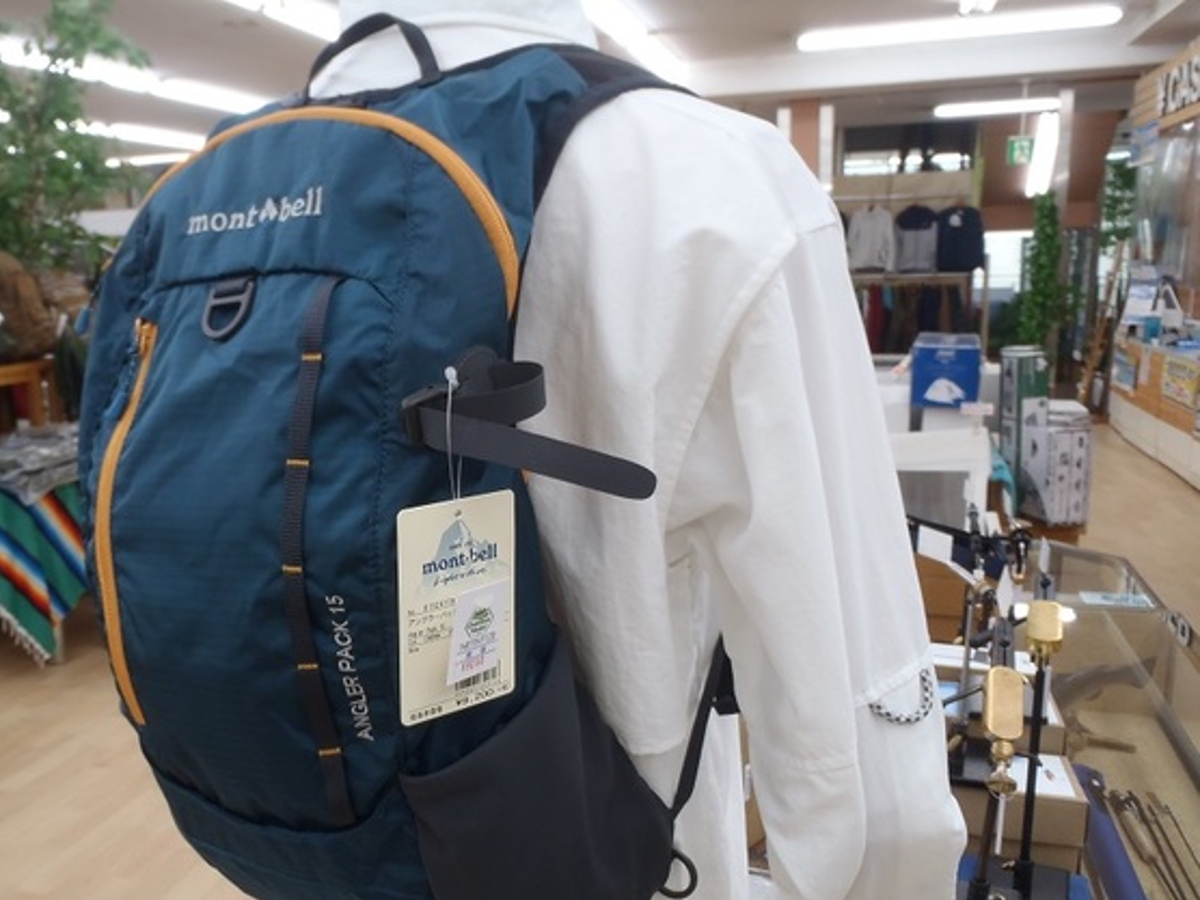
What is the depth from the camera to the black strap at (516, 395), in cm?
55.0
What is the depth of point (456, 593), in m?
0.558
